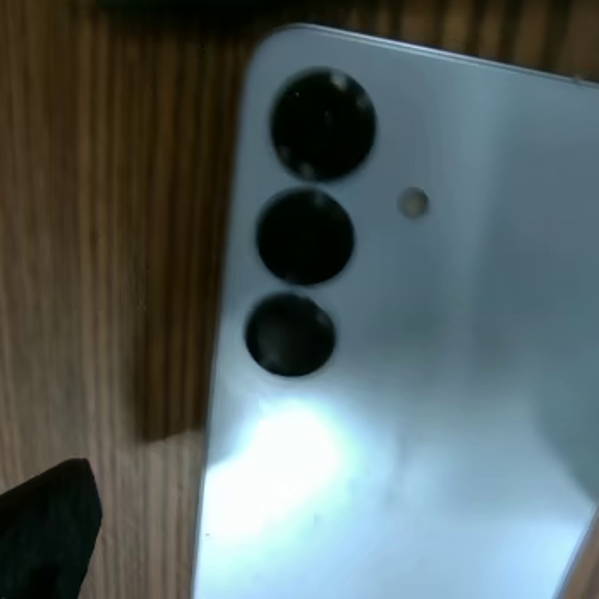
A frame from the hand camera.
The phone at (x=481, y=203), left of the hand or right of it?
right

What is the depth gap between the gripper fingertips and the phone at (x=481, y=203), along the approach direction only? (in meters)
0.015 meters

